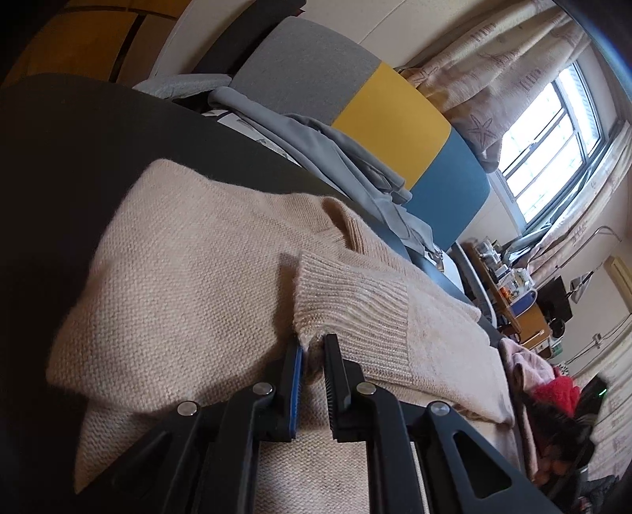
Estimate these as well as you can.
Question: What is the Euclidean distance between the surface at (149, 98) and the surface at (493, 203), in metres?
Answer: Roughly 1.658 m in a straight line.

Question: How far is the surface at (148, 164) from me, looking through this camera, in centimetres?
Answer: Roughly 14.7 cm from the viewpoint.

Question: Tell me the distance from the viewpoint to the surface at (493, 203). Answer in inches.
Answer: 45.1 in.

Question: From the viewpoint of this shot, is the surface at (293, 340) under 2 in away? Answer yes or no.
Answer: No

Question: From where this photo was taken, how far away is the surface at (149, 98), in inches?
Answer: Estimated at 8.1 in.

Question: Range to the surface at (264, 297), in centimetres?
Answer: It's about 12.4 cm away.

